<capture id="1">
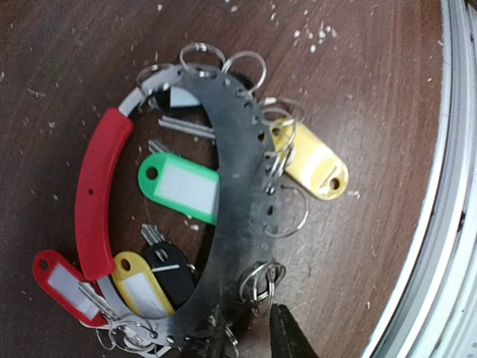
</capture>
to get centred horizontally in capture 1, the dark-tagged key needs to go right.
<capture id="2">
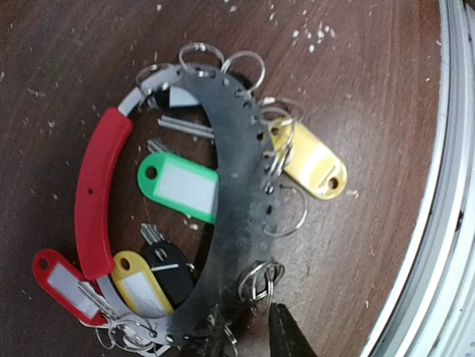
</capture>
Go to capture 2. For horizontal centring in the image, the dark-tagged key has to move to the right.
